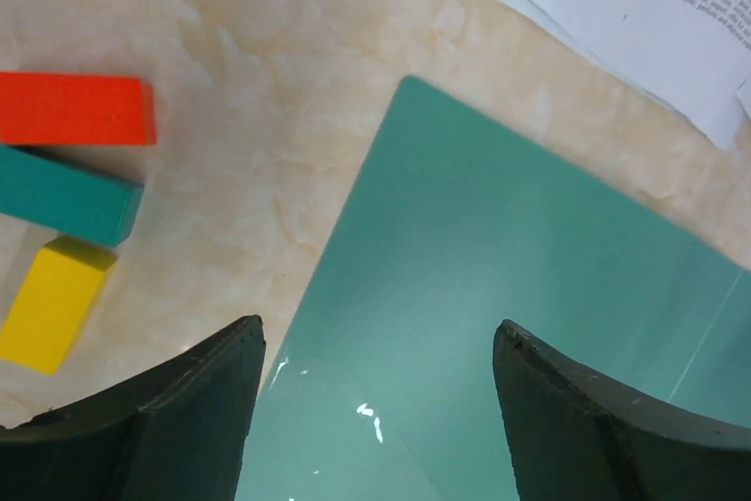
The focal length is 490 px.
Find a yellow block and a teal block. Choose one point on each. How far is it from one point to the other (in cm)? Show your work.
Yellow block: at (63, 283), depth ≈ 19.2 cm
Teal block: at (56, 193), depth ≈ 18.4 cm
Offset across the image ≈ 3.5 cm
Depth offset = 19.2 - 18.4 = 0.8 cm
Straight-line distance = √(offset across the image² + depth offset²) = √(3.5² + 0.8²) = 3.6 cm
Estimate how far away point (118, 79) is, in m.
0.179
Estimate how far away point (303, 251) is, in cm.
23.8
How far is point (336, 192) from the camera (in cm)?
23.5
